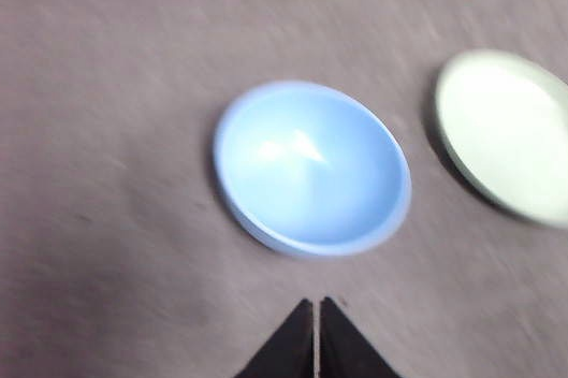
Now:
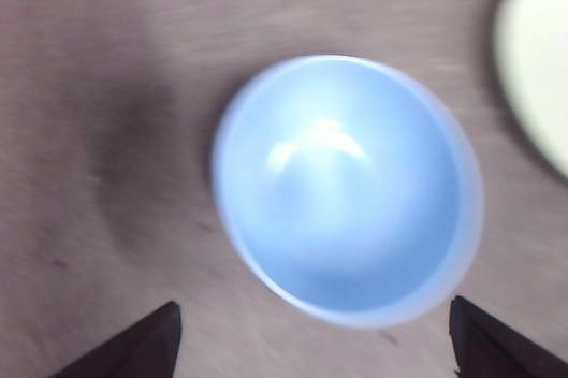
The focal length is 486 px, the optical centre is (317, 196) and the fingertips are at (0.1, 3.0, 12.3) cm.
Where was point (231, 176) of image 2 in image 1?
[230, 151]
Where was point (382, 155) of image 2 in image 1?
[342, 164]
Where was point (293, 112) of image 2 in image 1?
[279, 123]
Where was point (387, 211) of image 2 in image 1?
[344, 202]
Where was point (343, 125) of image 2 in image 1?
[315, 140]
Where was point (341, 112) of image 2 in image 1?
[315, 131]
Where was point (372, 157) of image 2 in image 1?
[333, 166]
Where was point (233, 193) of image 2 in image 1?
[227, 165]
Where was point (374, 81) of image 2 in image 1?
[342, 109]
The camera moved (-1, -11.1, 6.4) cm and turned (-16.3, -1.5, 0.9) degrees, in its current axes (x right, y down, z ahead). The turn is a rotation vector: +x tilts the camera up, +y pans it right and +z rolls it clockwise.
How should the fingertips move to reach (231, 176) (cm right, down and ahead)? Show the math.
Match in image 1: (230, 151)
Lens distortion: small
Without the rotation = (230, 151) rotated by (16.3, 1.5, -0.9) degrees = (236, 6)
Parallax in y = 6 - 176 = -170 px
Pixels from centre = 6 - 196 = -190 px
Depth = (focal length * move down - pixels from centre * move ahead) / parallax = (486 * (-11.1) - (-190) * 6.4) / (-170) = (-5394.6 - (-1216)) / (-170) = -4178.6 / (-170) = 24.6 cm
Right of the camera = (x - centre x) * depth / focal length = (231 - 317) * 24.6 / 486 = -4.4 cm
Down from the camera = (y - centre y) * depth / focal length = (176 - 196) * 24.6 / 486 = -1.0 cm
From the fingertips = (right, down, depth) - fingertips = (-4.4, -1.0, 24.6) - (0.1, 3.0, 12.3) = (-4.5, -4.0, 12.3) cm
Between the fingers? no
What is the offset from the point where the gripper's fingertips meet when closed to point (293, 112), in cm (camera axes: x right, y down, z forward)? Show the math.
Match in image 1: (279, 123)
Lens distortion: small
Without the rotation = (279, 123) rotated by (16.3, 1.5, -0.9) degrees = (287, -28)
Parallax in y = -28 - 112 = -140 px
Pixels from centre = -28 - 196 = -224 px
Depth = (focal length * move down - pixels from centre * move ahead) / parallax = (486 * (-11.1) - (-224) * 6.4) / (-140) = (-5394.6 - (-1433.6)) / (-140) = -3961 / (-140) = 28.3 cm
Right of the camera = (x - centre x) * depth / focal length = (293 - 317) * 28.3 / 486 = -1.4 cm
Down from the camera = (y - centre y) * depth / focal length = (112 - 196) * 28.3 / 486 = -4.9 cm
From the fingertips = (right, down, depth) - fingertips = (-1.4, -4.9, 28.3) - (0.1, 3.0, 12.3) = (-1.5, -7.9, 16.0) cm
Between the fingers? no
